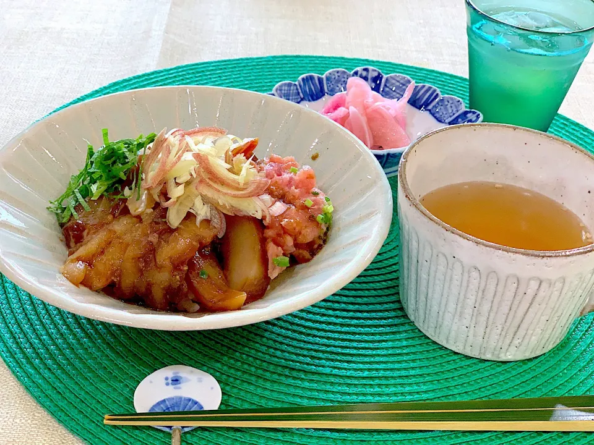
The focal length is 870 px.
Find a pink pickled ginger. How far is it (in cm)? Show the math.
Location: (370, 114)
Opposite edges: (331, 98), (409, 138)
Span in pixels = sqrt((409 - 331)^2 + (138 - 98)^2) = 88 px
True span: about 5.2 cm
Depth = focal length * true span / span in pixels = 870 * 5.2 / 88 = 51.4 cm
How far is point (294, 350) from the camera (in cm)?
41.6
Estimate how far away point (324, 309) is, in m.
0.437
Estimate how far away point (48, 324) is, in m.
0.420
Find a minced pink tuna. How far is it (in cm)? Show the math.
Location: (294, 211)
Opposite edges: (289, 157), (298, 262)
Span in pixels = sqrt((298 - 289)^2 + (262 - 157)^2) = 105 px
True span: about 5.3 cm
Depth = focal length * true span / span in pixels = 870 * 5.3 / 105 = 43.9 cm
